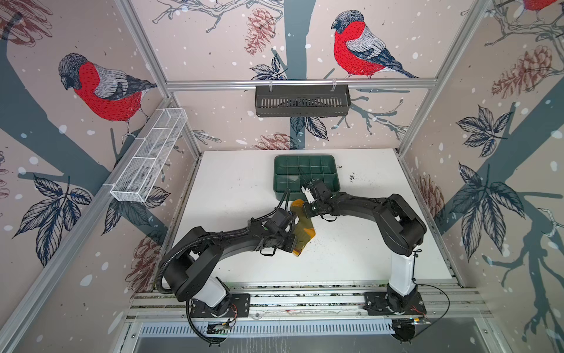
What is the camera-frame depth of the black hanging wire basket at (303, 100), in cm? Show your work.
Opposite edges: (303, 84), (303, 117)
Real size ≈ 16.5 cm
Size in pixels = 117 − 84 = 33 px
Focal length ≈ 210 px
Distance from the camera = focal length × real size ÷ size in pixels = 210 × 16.5 ÷ 33 = 105.0 cm
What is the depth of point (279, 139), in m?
1.217
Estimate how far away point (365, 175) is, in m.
1.118
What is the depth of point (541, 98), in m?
0.549
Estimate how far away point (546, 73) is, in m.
0.538
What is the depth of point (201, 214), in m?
0.978
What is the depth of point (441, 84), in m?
0.928
